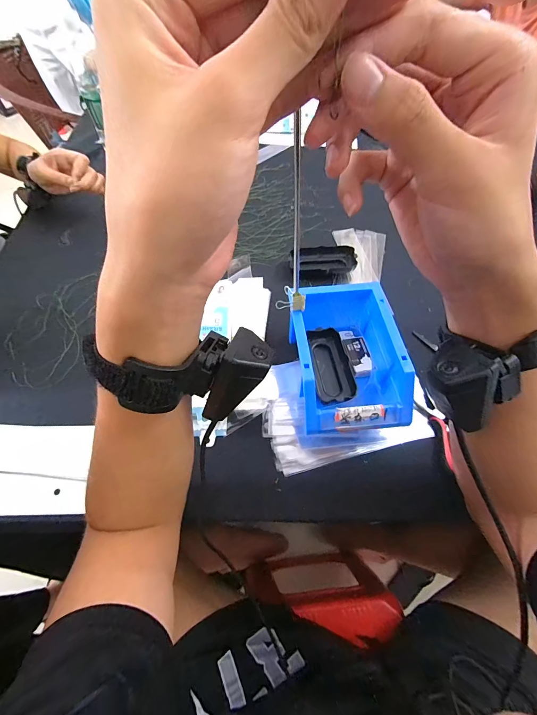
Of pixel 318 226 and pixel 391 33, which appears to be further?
pixel 318 226

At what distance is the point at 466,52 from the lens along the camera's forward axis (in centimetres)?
12.5

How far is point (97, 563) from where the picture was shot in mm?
229

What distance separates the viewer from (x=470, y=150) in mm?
123

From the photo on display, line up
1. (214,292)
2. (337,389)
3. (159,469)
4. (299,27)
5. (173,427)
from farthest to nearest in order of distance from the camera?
(214,292), (337,389), (159,469), (173,427), (299,27)

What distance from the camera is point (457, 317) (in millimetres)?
207

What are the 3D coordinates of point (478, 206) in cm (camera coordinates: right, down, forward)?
(9.2, -6.6, 13.3)

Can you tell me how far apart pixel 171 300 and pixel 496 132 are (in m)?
0.160

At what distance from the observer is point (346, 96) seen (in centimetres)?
12.3

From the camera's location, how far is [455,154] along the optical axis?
12.4 cm

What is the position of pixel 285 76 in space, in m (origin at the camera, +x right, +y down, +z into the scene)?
(0.006, -0.097, 0.105)

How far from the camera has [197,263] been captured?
132 millimetres

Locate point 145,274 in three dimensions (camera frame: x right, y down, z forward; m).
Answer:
(-0.050, -0.034, 0.124)

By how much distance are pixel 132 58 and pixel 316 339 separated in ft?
1.199

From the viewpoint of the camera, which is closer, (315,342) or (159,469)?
(159,469)

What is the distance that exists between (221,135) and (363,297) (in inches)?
13.88

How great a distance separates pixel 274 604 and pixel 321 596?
101mm

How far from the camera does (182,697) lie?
1.351 feet

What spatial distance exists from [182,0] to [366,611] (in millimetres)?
772

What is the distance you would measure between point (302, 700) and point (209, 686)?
0.128 m

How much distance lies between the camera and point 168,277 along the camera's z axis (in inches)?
5.12

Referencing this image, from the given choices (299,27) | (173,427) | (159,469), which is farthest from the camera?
(159,469)

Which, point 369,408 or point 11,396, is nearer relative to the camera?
point 369,408
